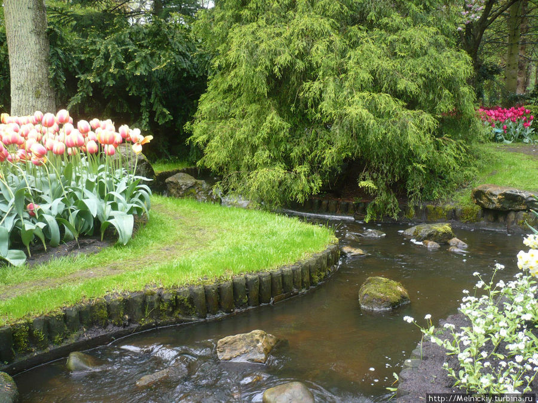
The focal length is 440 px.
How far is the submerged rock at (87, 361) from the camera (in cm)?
341.4
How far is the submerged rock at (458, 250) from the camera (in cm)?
636.3
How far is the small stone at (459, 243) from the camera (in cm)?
656.2
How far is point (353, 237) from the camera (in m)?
7.148
